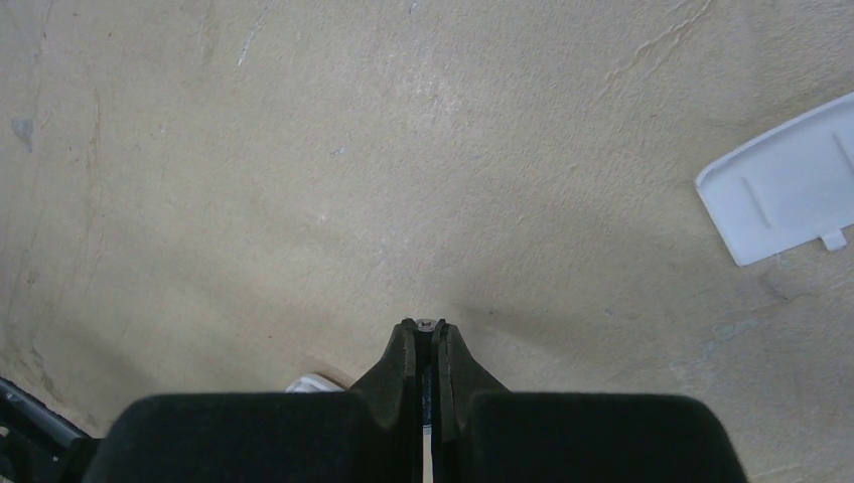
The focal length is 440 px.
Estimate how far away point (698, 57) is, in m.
0.126
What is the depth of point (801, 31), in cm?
11.7
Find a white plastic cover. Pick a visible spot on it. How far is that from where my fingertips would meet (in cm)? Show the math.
Where the fingertips would meet: pixel (429, 325), depth ≈ 14.8 cm
White plastic cover: pixel (774, 188), depth ≈ 12.7 cm
Ahead = object depth - fingertip depth = 12.7 - 14.8 = -2.1 cm
Right of the fingertips ≈ 10.2 cm
Down from the fingertips ≈ -4.3 cm
Total distance = √(ahead² + right² + down²) = √((-2.1)² + 10.2² + (-4.3)²) = 11.3 cm
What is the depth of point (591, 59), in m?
0.135
